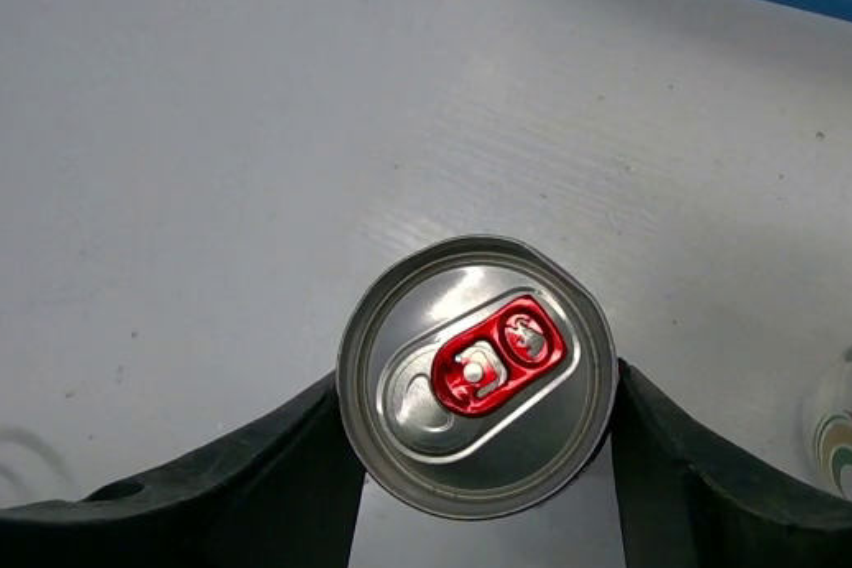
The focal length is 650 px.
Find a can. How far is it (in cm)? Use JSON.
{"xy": [476, 367], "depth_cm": 11.6}
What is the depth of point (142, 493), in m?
0.074
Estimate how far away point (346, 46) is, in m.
0.287
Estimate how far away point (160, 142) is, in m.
0.290
